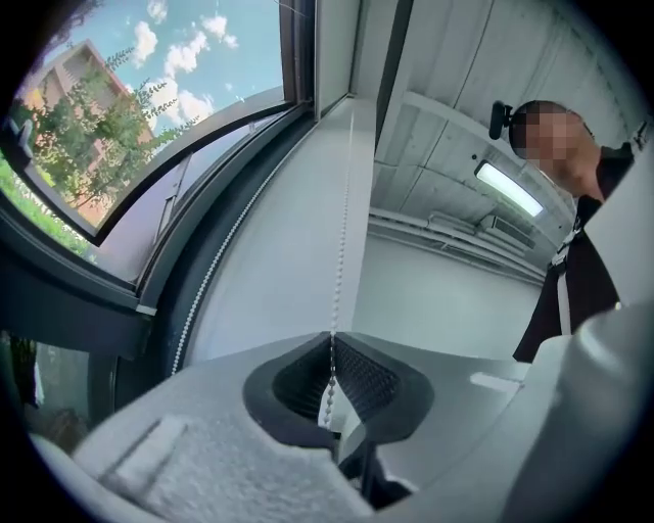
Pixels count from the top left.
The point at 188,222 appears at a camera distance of 18.0 cm.
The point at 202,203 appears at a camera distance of 19.7 cm.
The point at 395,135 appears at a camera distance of 117.8 cm.
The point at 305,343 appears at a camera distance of 8.8 cm.
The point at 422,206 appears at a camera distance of 181.5 cm.
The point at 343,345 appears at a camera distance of 8.9 cm.
